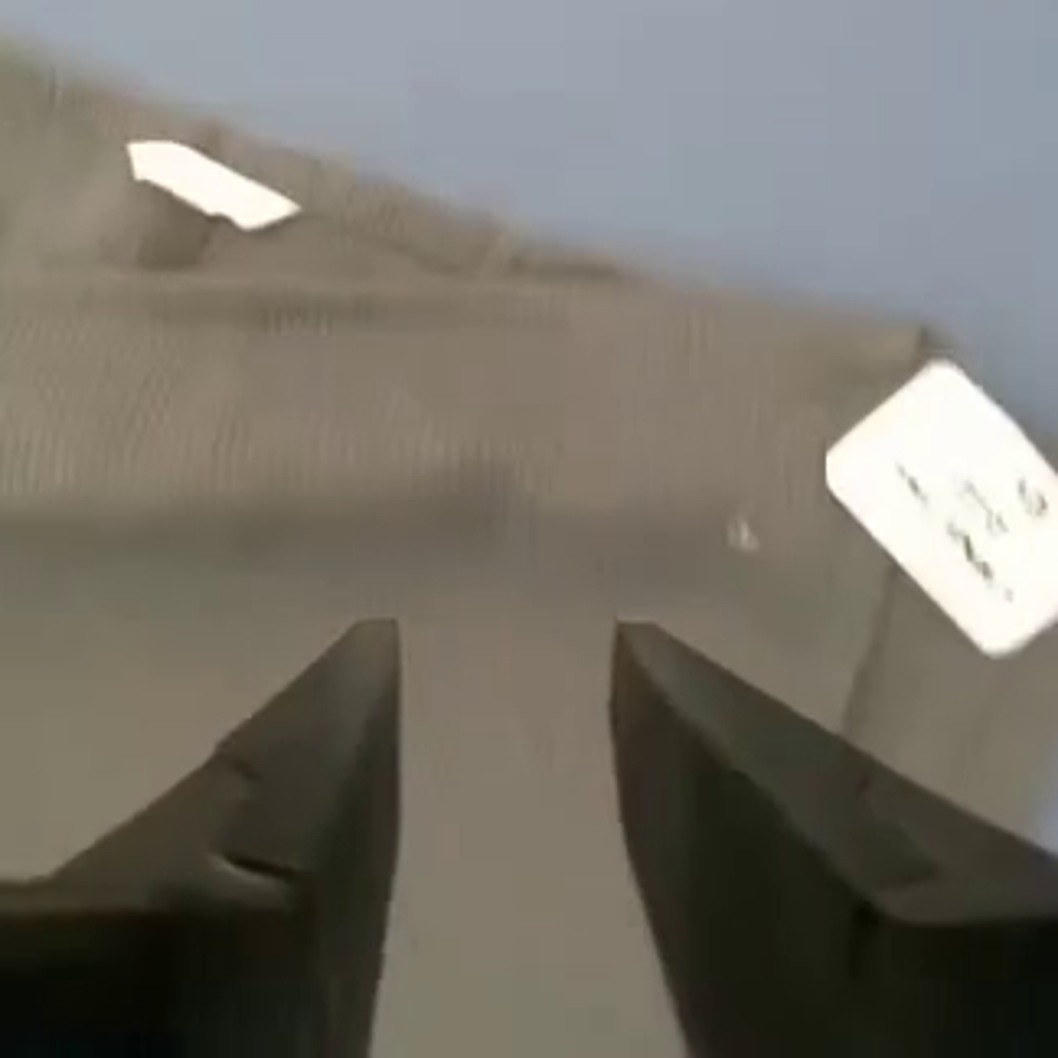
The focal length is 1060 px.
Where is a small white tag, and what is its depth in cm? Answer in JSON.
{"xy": [942, 475], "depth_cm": 20.9}
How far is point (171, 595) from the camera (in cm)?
28.0
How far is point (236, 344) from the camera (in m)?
0.274
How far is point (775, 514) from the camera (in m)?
0.226
